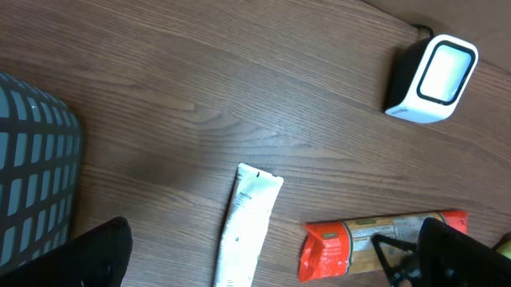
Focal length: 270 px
the tube at pixel [256, 187] L/R of the jaws ... Left
remaining gripper advance to the tube at pixel [256, 187] ... 24.9 centimetres
